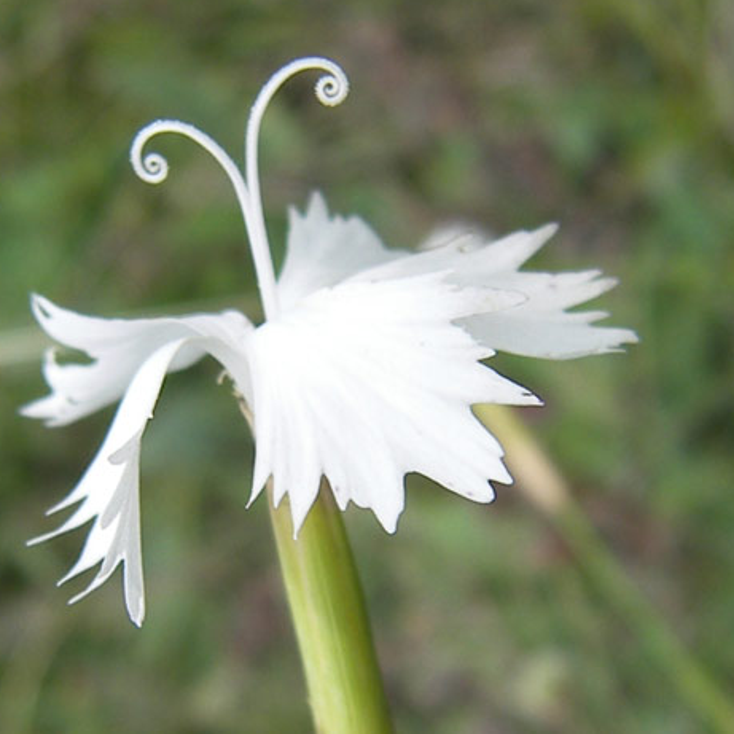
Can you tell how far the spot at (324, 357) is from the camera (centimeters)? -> 9.6
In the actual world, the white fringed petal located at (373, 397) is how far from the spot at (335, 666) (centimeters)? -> 1.5
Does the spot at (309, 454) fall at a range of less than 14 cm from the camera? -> yep
